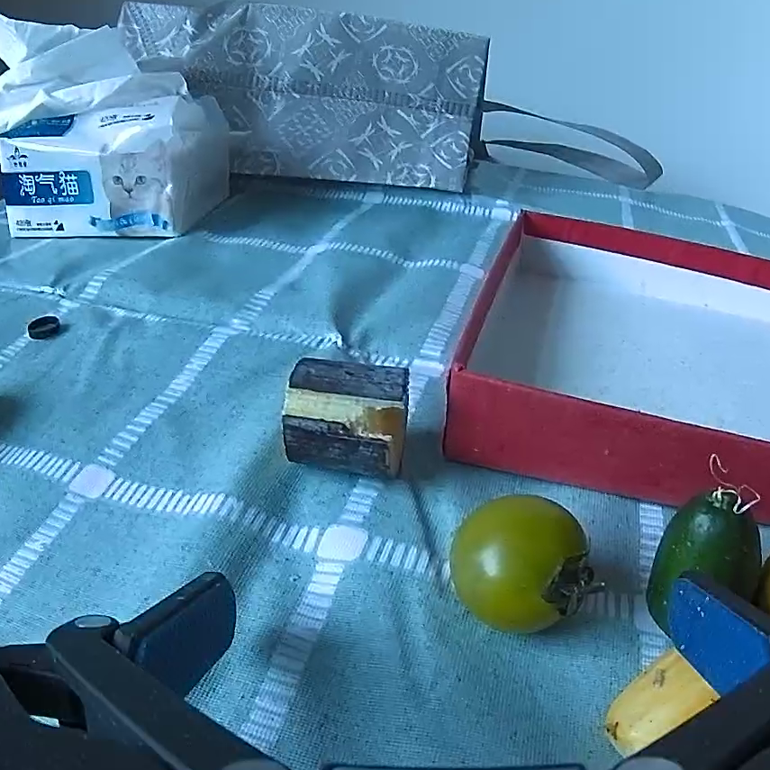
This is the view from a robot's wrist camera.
- If the green tomato seen at (518, 555) stays put, does the tissue pack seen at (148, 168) need a nudge closer to the camera or farther from the camera to meet it?
(a) closer
(b) farther
- (a)
- In terms of distance from the camera, is the grey bag seen at (323, 95) closer or farther than the green tomato seen at (518, 555)?
(a) closer
(b) farther
- (b)
- Where is the grey bag seen at (323, 95) vertically in the frame compared to the green tomato seen at (518, 555), up or down?
(a) up
(b) down
- (a)
- The camera is staying still. Which way should the green tomato seen at (518, 555) move so it's centred from side to side in the photo?
(a) left
(b) right
- (a)
- Getting the tissue pack to the grey bag seen at (323, 95) means moving it which way on screen, right or left?
(a) left
(b) right
- (b)
